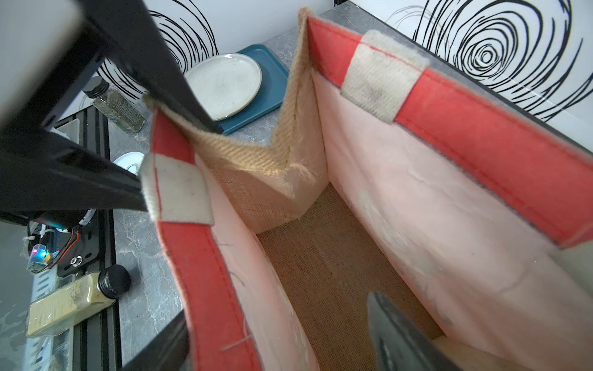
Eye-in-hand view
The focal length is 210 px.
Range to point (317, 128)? 7.8in
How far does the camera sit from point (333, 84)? 5.7in
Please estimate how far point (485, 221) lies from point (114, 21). 7.3in
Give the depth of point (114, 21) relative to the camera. 2.9in
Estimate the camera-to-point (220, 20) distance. 21.2in
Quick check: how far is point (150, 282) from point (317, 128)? 12.9in
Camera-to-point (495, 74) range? 15.5in
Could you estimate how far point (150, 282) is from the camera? 12.4in
